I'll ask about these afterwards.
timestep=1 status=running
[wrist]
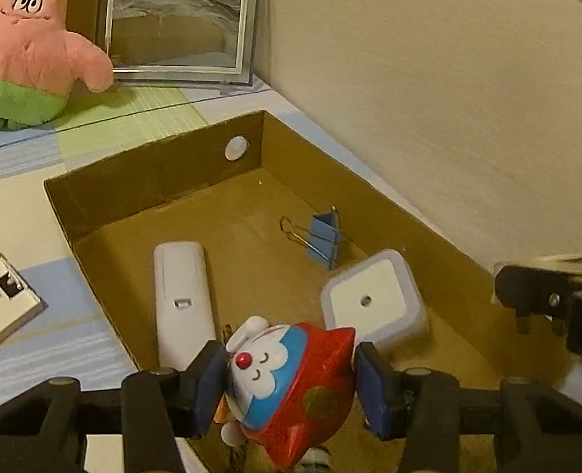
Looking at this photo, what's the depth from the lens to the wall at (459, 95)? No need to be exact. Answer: 354 millimetres.
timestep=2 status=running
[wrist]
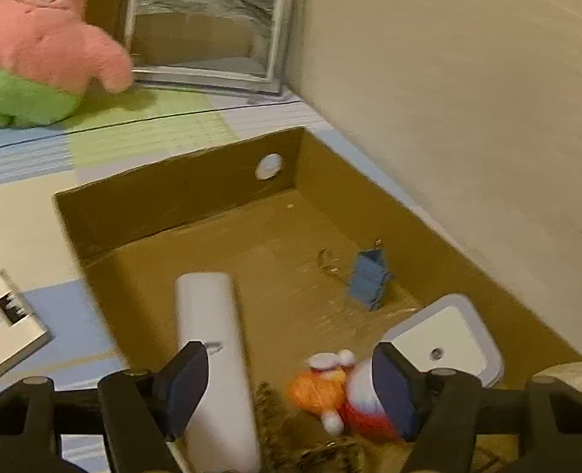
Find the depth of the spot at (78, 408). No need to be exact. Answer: 84 millimetres.
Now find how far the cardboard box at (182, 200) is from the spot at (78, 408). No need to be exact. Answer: 268 millimetres.
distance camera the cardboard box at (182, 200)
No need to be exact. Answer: 342 millimetres.
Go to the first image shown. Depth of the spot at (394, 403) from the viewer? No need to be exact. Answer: 101 millimetres.
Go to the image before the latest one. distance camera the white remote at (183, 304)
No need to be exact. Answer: 298 millimetres.
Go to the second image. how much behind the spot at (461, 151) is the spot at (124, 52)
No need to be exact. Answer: 69 millimetres.
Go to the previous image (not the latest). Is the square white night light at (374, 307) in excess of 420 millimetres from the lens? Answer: No.
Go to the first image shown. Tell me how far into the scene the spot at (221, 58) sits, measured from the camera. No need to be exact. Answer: 557 millimetres.
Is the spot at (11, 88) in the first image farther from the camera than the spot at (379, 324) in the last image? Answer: Yes.
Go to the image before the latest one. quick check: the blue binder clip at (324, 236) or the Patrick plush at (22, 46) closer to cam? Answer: The blue binder clip.
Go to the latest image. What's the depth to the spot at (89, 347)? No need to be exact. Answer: 266 millimetres.
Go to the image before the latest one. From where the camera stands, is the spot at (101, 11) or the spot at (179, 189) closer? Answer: The spot at (179, 189).
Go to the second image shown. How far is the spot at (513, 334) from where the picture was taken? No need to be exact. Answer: 265 millimetres.
